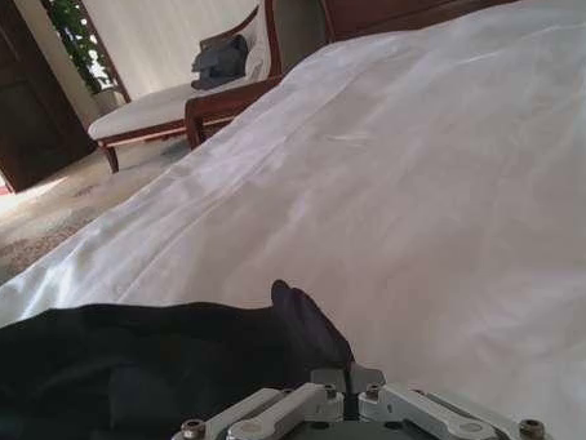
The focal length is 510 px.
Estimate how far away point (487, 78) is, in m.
0.71
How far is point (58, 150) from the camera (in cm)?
454.6
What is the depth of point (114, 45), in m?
4.02
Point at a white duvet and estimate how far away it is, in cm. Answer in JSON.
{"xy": [496, 187], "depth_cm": 43.6}
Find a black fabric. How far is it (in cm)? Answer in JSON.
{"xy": [220, 63], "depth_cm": 314.8}
